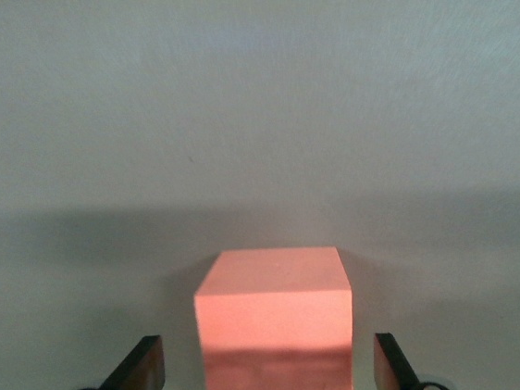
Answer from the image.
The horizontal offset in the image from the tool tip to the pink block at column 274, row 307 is 0.3 cm to the right.
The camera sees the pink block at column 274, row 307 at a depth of 13.8 cm.
